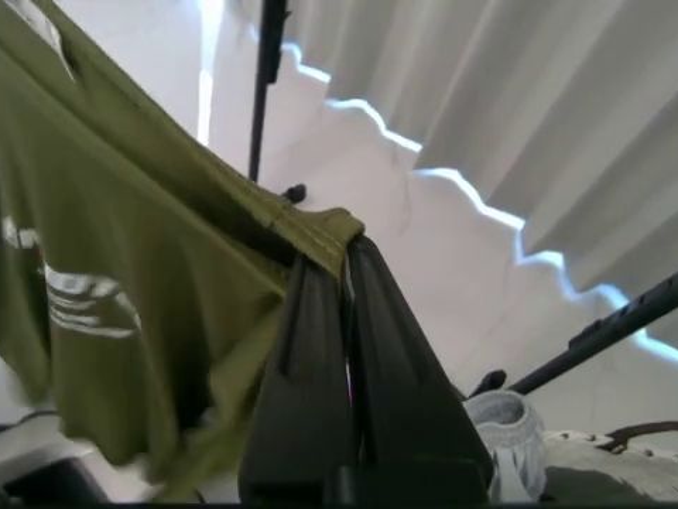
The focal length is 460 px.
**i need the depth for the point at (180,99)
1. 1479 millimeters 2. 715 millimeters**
1

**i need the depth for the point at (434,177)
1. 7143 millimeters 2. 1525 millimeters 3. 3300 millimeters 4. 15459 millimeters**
2

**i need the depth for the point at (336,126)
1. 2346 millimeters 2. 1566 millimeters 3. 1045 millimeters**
2

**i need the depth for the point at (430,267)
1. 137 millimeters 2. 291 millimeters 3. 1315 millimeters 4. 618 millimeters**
3

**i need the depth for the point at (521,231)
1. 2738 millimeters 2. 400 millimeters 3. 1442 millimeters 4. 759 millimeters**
3

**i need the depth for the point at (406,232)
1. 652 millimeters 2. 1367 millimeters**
2

